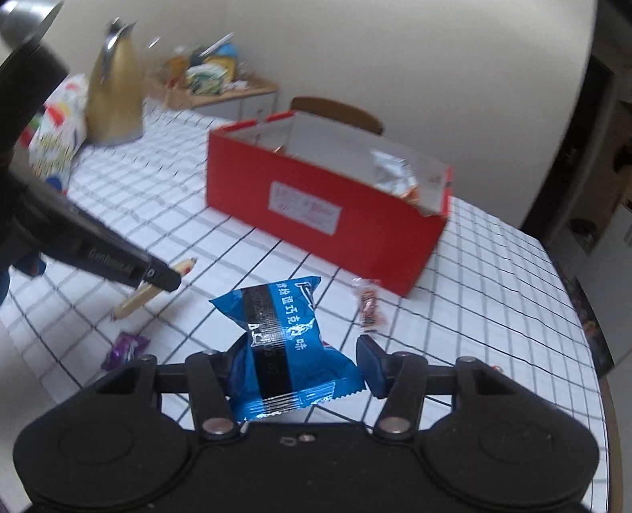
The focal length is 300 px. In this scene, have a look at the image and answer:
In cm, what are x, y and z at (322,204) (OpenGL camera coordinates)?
(0.6, 5.1, -29.4)

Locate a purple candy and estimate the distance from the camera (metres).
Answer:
(126, 350), 0.192 metres

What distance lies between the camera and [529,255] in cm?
50.0

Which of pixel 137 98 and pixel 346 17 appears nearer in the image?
pixel 137 98

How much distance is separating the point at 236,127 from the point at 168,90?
1.937 ft

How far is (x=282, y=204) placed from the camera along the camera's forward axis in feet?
1.035

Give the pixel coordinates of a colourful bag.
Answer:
(57, 129)

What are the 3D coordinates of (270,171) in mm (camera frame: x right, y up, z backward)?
(-46, 88, -299)

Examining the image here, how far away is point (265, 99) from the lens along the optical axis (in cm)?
114.4

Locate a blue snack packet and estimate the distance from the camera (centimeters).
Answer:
(286,342), 12.2 centimeters

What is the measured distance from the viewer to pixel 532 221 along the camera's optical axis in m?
2.465

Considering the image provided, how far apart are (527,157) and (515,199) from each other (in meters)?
0.207

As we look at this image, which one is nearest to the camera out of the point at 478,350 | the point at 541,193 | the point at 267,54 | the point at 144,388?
the point at 144,388

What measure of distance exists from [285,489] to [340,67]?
1.335 meters

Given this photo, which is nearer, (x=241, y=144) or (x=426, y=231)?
(x=426, y=231)

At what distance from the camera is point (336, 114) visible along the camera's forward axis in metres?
1.166

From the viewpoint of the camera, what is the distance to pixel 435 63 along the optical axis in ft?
3.089

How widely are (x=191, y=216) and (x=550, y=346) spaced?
51.6 centimetres

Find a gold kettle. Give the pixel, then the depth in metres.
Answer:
(114, 85), 0.416 metres

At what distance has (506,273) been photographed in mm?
418

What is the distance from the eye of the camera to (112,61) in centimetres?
37.4
